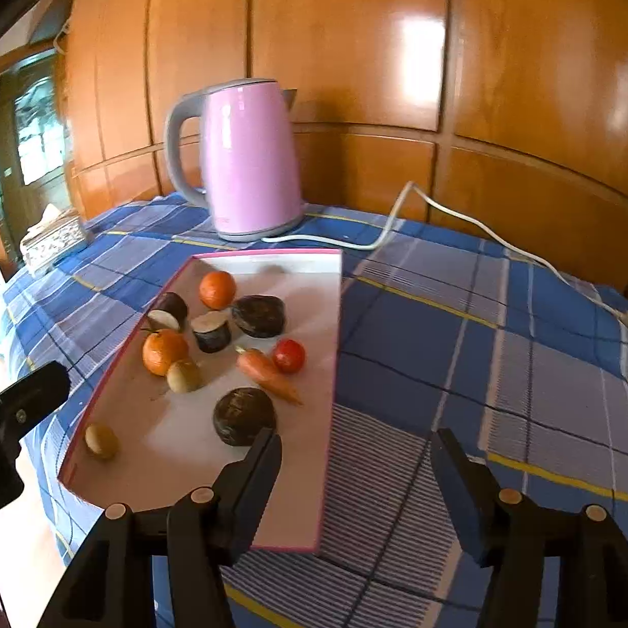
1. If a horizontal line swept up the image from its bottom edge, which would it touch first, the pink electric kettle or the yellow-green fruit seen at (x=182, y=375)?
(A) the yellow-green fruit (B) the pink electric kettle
A
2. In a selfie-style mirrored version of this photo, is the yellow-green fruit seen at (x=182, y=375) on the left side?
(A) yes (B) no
B
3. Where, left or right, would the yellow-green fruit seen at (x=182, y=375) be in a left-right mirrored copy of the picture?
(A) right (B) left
A
